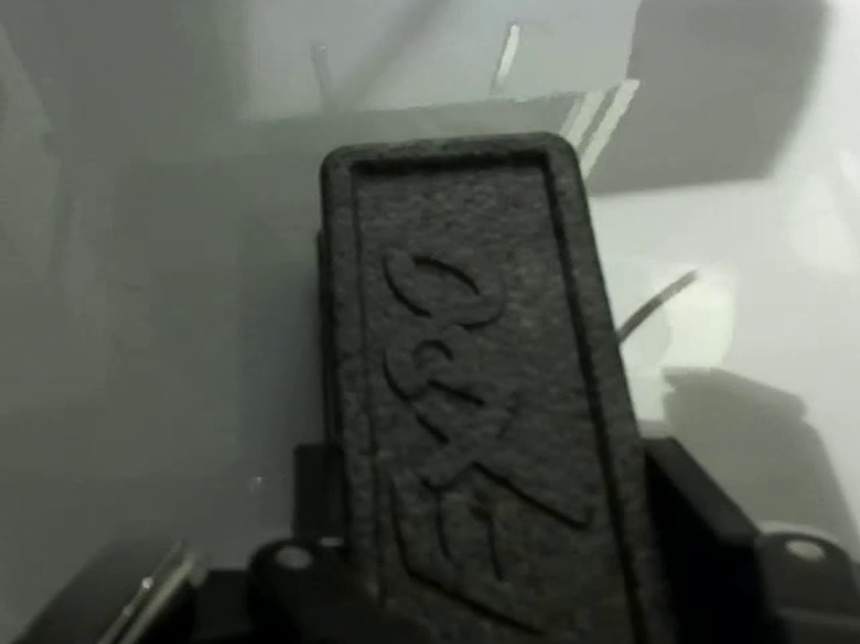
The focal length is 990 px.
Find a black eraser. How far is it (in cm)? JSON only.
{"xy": [472, 388], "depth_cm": 16.3}
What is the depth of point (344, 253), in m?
0.176
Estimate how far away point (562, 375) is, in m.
0.165
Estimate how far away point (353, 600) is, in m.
0.111
